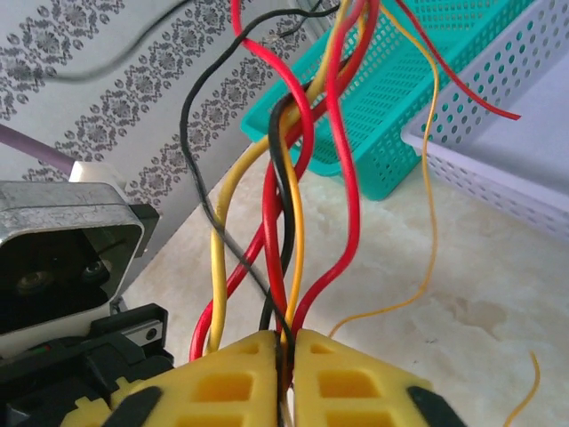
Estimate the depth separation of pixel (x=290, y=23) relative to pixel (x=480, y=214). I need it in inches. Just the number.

16.0

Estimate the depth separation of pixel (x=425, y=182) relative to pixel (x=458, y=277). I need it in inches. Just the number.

3.1

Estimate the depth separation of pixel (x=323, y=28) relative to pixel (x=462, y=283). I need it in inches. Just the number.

17.8

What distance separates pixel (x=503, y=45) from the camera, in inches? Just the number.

13.5

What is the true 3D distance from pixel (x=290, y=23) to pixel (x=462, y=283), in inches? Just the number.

25.9

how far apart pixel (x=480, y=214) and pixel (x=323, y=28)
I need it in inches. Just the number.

23.6

